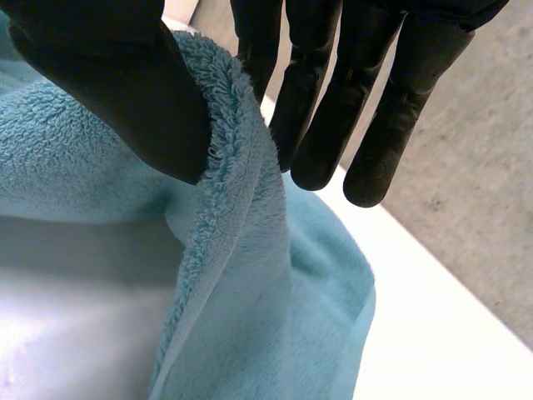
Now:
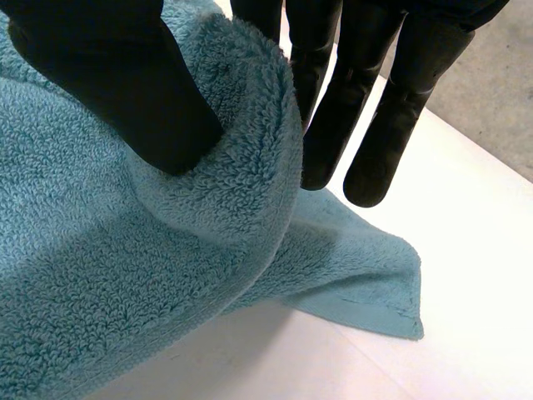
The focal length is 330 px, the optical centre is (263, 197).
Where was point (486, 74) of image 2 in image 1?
[505, 249]
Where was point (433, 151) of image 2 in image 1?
[448, 321]
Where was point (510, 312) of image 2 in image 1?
out of view
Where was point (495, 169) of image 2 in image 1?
[512, 349]
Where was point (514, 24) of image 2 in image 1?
[532, 212]
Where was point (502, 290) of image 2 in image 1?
out of view
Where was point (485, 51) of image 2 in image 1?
[504, 228]
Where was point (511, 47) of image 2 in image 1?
[530, 231]
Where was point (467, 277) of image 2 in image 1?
out of view
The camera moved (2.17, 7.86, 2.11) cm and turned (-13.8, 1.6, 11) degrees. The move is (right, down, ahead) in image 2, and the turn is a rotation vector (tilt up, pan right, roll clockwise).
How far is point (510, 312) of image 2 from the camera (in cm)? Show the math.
Match in image 1: out of view, so can't triangulate
Depth by eye ~ 30.4 cm
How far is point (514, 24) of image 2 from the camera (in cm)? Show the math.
Match in image 1: (532, 212)
Lens distortion: small
Without the rotation = (532, 212) rotated by (13.8, -1.6, -11) degrees = (517, 81)
Shift in y = 81 - 24 = 57 px
Pixels from centre = 81 - 197 = -116 px
Depth = (focal length * move down - pixels from centre * move ahead) / shift = (330 * 7.86 - (-116) * 2.11) / 57 = (2593.8 - (-244.76)) / 57 = 2838.56 / 57 = 49.8 cm
